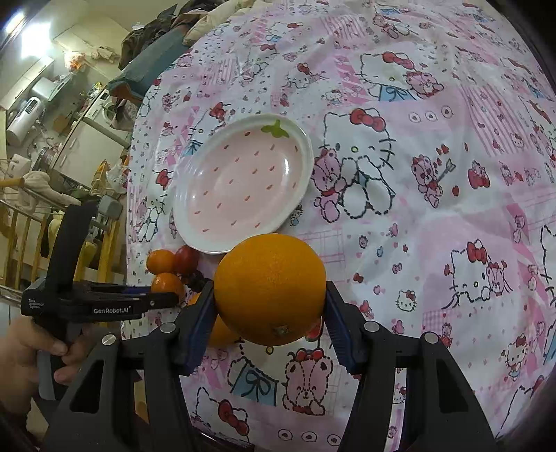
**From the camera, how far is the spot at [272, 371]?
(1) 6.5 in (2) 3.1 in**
(1) 6.5 in

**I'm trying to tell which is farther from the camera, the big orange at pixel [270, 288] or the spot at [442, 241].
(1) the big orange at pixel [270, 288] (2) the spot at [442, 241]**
(2) the spot at [442, 241]

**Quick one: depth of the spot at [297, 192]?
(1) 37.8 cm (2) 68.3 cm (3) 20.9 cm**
(3) 20.9 cm

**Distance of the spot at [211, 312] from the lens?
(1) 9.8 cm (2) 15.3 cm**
(1) 9.8 cm

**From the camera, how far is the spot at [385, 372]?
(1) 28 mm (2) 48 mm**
(2) 48 mm

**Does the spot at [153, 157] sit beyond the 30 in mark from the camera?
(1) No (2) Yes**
(1) No

